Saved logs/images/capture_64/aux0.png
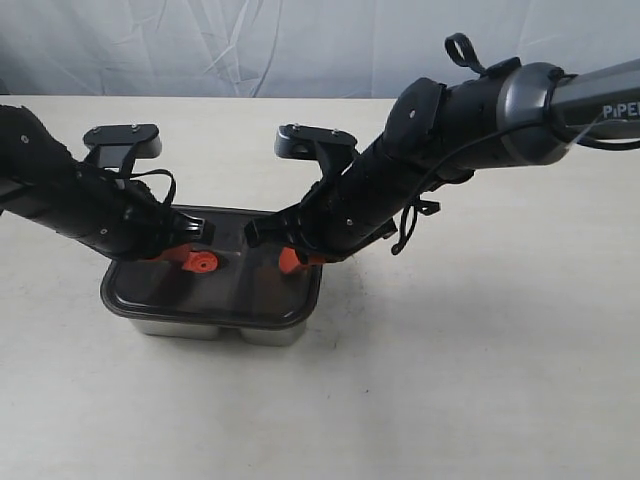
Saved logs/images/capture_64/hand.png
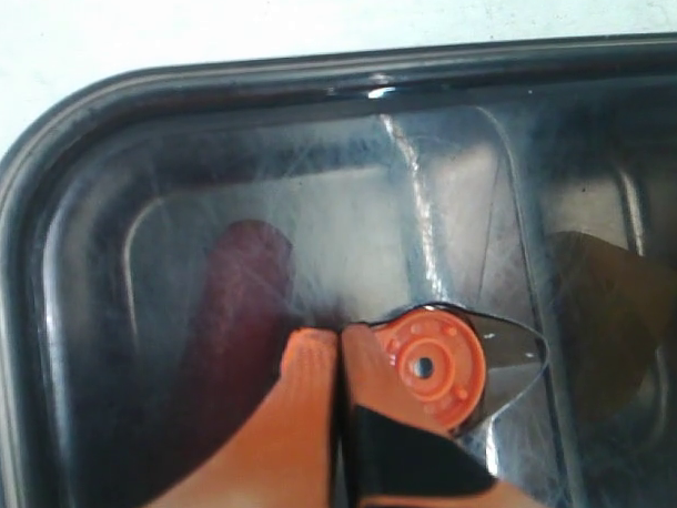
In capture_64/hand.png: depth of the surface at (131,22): 14.9 cm.
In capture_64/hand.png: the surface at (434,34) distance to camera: 16.5 cm.
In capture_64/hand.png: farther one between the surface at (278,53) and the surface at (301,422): The surface at (278,53).
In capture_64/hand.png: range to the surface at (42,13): 14.5 cm.
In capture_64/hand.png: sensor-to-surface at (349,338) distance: 11.1 cm.
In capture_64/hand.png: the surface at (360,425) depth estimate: 8.1 cm.
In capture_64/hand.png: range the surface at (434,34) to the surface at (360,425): 12.7 cm.
